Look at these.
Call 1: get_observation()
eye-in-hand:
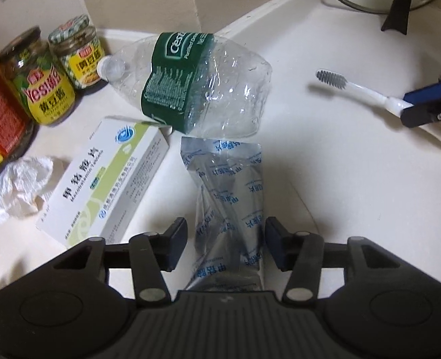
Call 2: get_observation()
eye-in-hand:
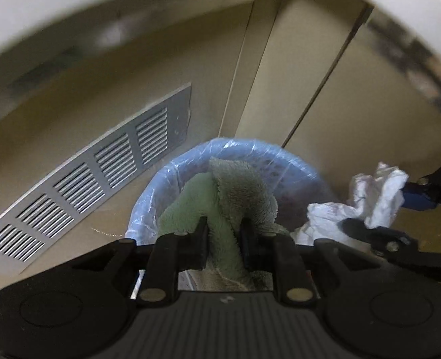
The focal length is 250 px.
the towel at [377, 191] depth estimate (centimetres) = 14.1
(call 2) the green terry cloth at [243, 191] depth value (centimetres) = 14.4
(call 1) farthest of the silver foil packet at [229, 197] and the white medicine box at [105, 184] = white medicine box
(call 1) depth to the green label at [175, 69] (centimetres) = 20.4
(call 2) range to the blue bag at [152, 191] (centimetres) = 24.9
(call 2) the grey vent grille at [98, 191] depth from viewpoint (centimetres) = 19.6
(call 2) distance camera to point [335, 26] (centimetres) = 16.6
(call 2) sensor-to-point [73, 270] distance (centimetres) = 6.8
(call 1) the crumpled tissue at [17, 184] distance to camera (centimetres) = 17.4
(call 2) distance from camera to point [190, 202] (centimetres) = 14.8
